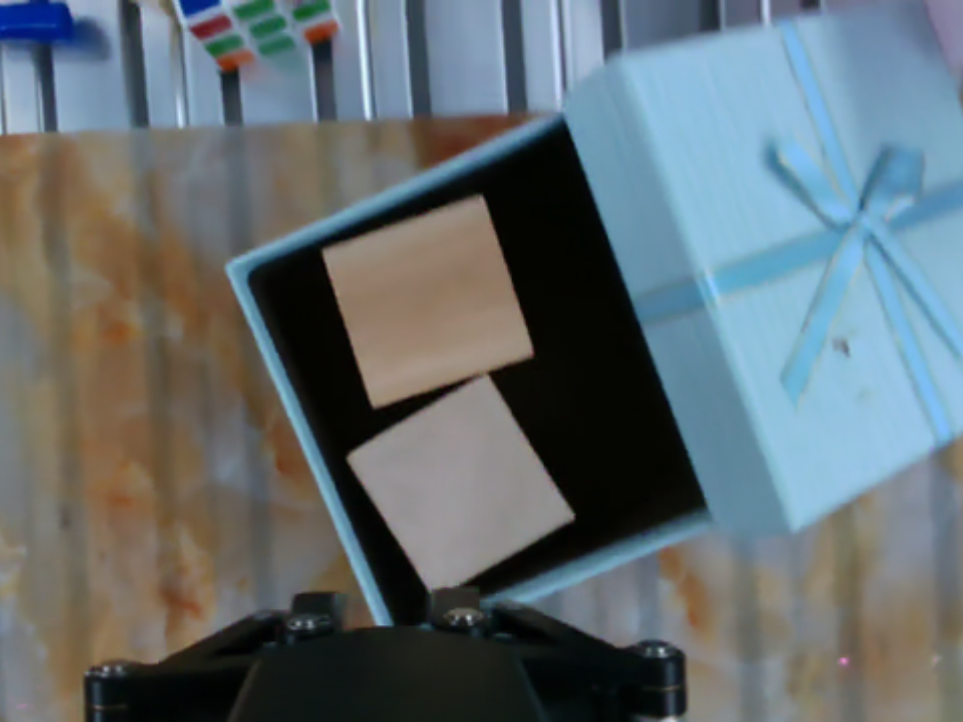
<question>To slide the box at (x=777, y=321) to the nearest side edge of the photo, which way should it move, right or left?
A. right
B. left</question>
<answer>A</answer>
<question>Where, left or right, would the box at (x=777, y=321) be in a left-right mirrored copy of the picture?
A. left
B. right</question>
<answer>A</answer>
